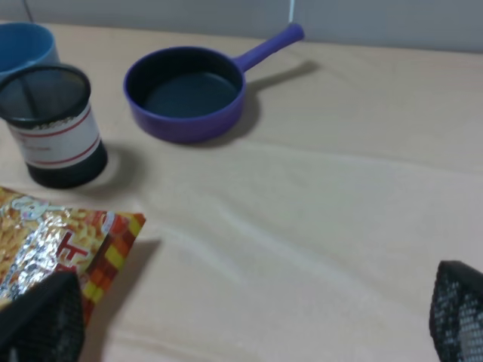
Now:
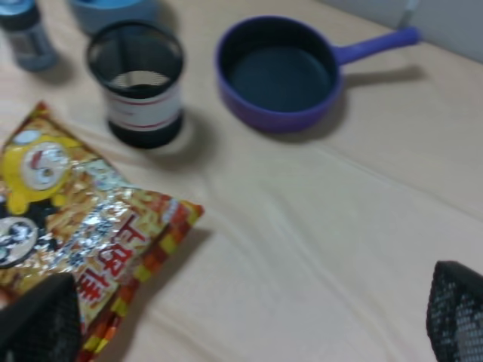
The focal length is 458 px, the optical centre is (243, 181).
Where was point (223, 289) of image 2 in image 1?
[184, 290]
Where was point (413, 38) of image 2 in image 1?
[299, 34]
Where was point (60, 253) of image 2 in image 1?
[1, 289]
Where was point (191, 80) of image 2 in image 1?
[107, 120]
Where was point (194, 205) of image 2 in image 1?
[133, 214]
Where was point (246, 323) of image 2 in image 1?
[216, 314]
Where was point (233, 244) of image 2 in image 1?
[184, 247]
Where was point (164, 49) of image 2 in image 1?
[68, 84]
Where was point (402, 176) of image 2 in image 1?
[327, 147]
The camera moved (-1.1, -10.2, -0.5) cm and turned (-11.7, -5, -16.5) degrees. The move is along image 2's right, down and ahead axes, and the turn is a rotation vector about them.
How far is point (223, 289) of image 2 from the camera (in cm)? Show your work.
Match in image 1: (184, 290)
Lens distortion: small
With the camera's turn undone = (184, 290) rotated by (11.7, 5, 16.5) degrees = (210, 180)
Shift in y = 180 - 289 = -109 px
Pixels from centre = 180 - 181 = -1 px
Depth = (focal length × move down - pixels from centre × move ahead) / shift = (458 × (-10.2) - (-1) × (-0.5)) / (-109) = (-4671.6 - 0.5) / (-109) = -4672.1 / (-109) = 42.9 cm
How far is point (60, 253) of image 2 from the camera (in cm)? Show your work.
Match in image 1: (1, 289)
Lens distortion: small
With the camera's turn undone = (1, 289) rotated by (11.7, 5, 16.5) degrees = (46, 129)
Shift in y = 129 - 253 = -124 px
Pixels from centre = 129 - 181 = -52 px
Depth = (focal length × move down - pixels from centre × move ahead) / shift = (458 × (-10.2) - (-52) × (-0.5)) / (-124) = (-4671.6 - 26) / (-124) = -4697.6 / (-124) = 37.9 cm
